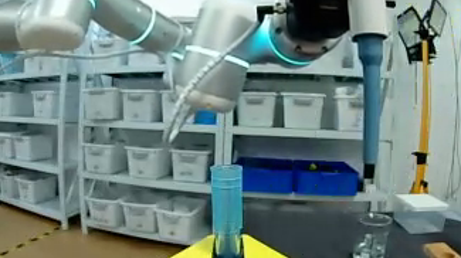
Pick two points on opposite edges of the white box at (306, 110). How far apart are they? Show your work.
Physical span ≈ 24.6 cm
Endpoints: (284, 110), (321, 110)
Apparent span = 321 − 284 = 37 px
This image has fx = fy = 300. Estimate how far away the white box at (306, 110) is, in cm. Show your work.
Distance = focal length × physical span / apparent span = 300 × 24.6 / 37 = 199.5 cm
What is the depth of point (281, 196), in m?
1.90
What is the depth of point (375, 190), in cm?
192.7
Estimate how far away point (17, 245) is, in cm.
173.1
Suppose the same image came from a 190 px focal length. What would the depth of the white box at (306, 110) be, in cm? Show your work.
Distance = focal length × physical span / apparent span = 190 × 24.6 / 37 = 126.3 cm
